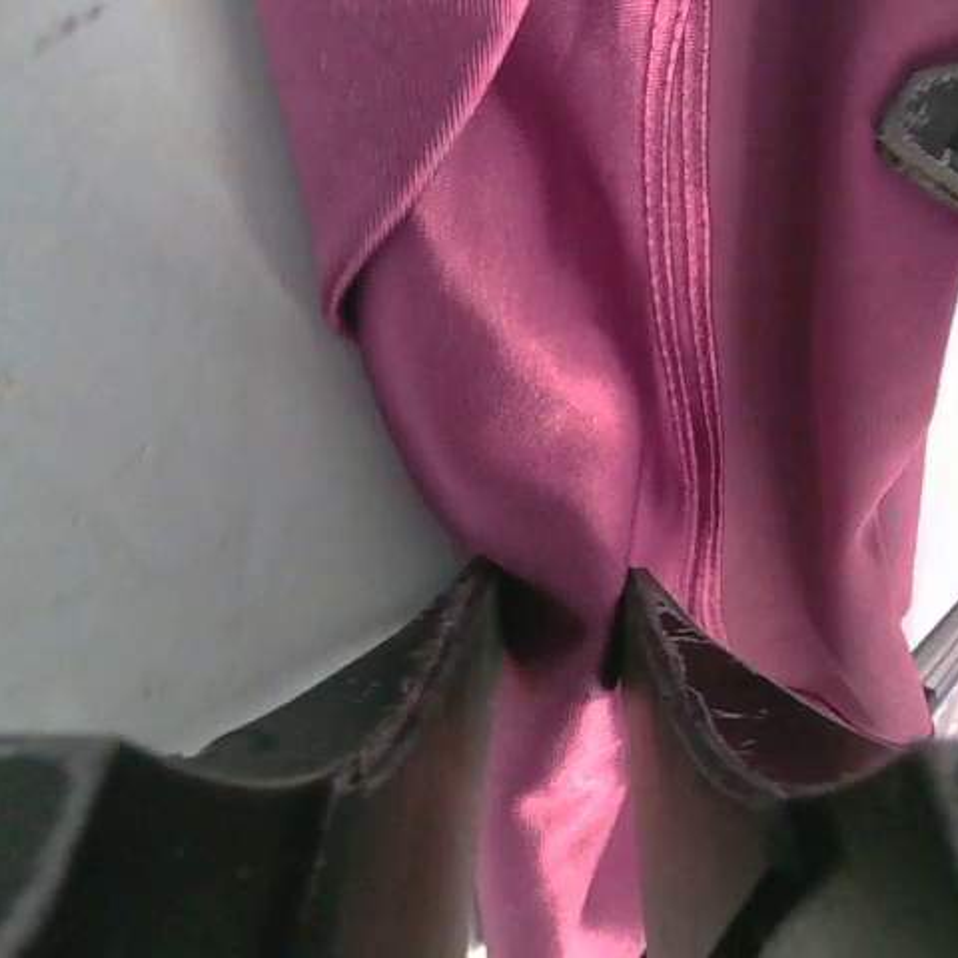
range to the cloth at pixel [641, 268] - 14 centimetres
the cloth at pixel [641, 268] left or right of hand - right
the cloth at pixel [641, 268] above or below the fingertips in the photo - above
